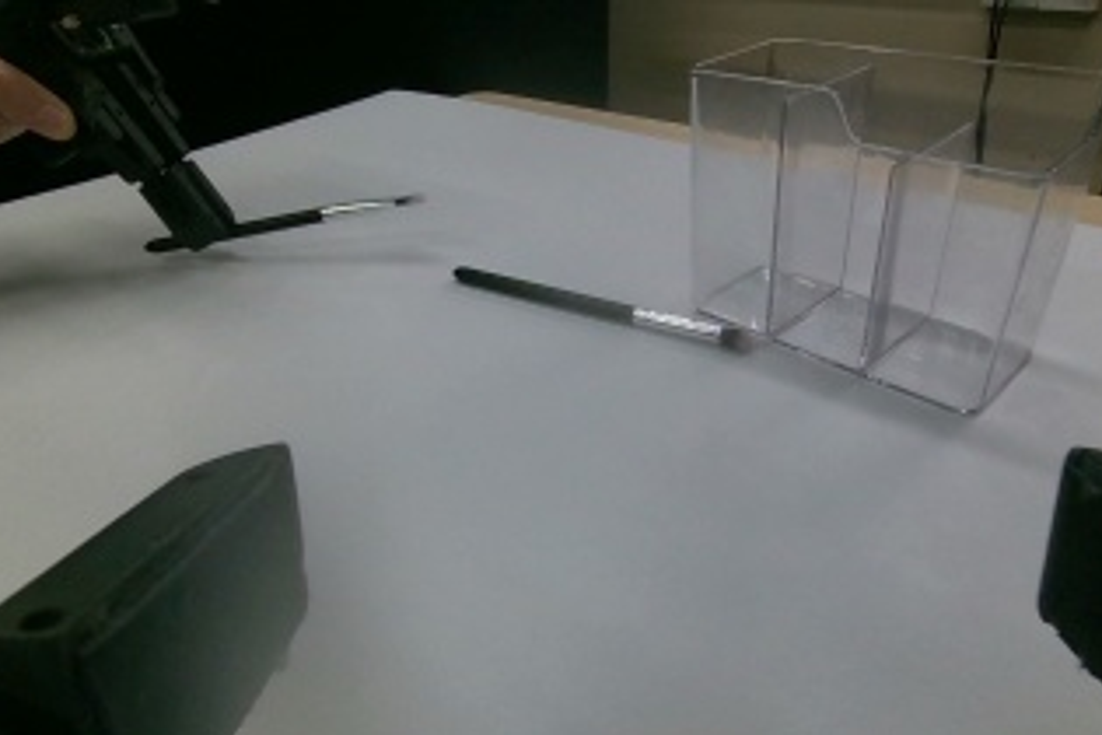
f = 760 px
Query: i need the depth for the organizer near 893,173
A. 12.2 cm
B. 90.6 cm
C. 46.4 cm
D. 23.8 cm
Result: D
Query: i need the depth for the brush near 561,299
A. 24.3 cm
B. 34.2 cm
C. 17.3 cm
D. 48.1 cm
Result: B
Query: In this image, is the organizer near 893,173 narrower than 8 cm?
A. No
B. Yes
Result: A
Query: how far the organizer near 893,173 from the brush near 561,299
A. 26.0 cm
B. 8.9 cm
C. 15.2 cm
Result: C
